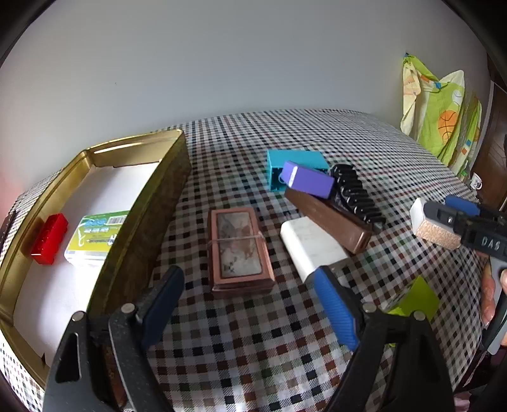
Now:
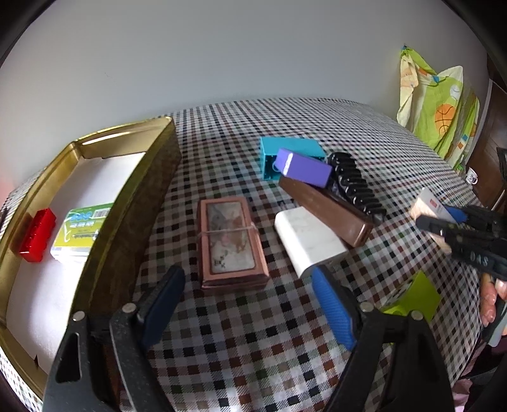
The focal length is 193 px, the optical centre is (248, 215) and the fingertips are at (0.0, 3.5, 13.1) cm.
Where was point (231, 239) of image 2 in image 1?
[240, 247]
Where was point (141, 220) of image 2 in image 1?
[155, 228]
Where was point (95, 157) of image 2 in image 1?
[107, 166]
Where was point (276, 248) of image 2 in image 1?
[282, 256]
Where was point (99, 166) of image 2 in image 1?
[110, 175]
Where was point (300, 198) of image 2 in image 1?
[304, 208]
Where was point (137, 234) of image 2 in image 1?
[150, 241]
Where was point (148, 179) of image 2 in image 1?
[161, 189]
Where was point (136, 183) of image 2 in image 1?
[150, 193]
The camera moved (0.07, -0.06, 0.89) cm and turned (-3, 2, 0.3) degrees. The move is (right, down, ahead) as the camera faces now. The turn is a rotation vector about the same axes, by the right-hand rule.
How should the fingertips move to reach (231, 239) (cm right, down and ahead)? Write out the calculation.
In image 1: (240, 247)
Lens distortion: small
Corrected for the turn = (240, 247) rotated by (3, -2, -0.3) degrees = (233, 237)
Shift in x = 233 - 231 = 2 px, too small to triangulate
Estimated depth: about 11.3 cm
Right of the camera = (x - centre x) * depth / focal length = (231 - 248) * 11.3 / 193 = -1.0 cm
Down from the camera = (y - centre y) * depth / focal length = (239 - 215) * 11.3 / 193 = 1.4 cm
Offset = (right, down, depth) - fingertips = (-1.0, 1.4, 11.3) - (0.0, 3.5, 13.1) = (-1.0, -2.1, -1.8) cm
Would closing now pinch that exact spot? no
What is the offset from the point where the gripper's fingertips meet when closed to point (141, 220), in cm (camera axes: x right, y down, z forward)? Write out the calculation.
In image 1: (155, 228)
Lens distortion: too large to triangulate
Estimated depth: about 12.1 cm
Right of the camera: about -7.5 cm
Down from the camera: about 0.4 cm
Offset = (right, down, depth) - fingertips = (-7.5, 0.4, 12.1) - (0.0, 3.5, 13.1) = (-7.5, -3.1, -1.0) cm
Would closing now pinch that exact spot? no
